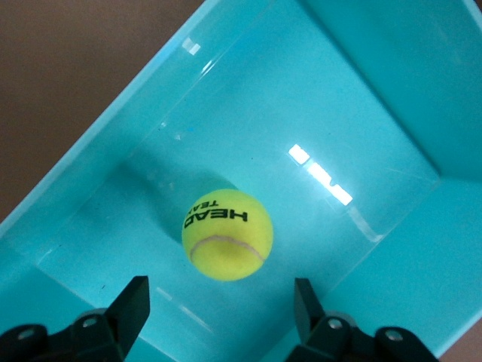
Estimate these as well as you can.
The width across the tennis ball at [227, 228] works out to 6.1 cm.
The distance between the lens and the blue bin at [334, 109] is 24.4 cm.
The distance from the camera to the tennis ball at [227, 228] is 18.1 cm.
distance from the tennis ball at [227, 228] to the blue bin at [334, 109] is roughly 14.0 cm
